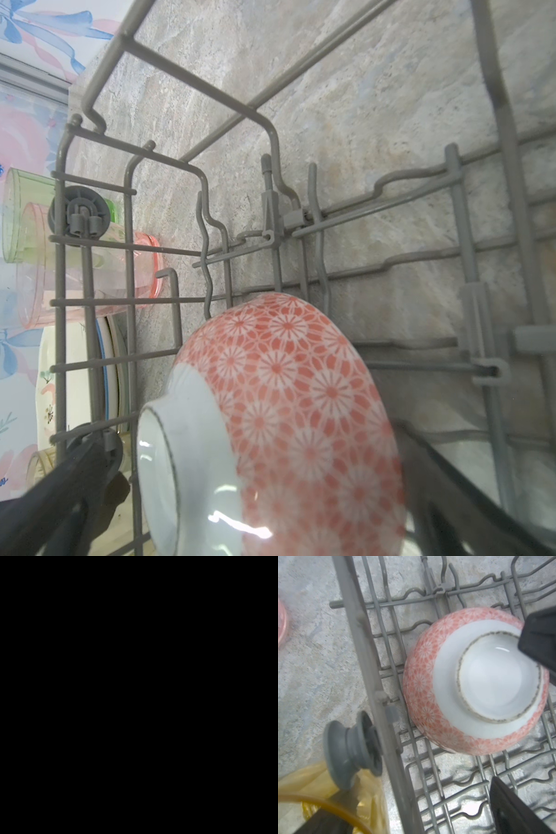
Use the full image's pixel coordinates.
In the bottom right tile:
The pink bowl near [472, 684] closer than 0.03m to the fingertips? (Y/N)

N

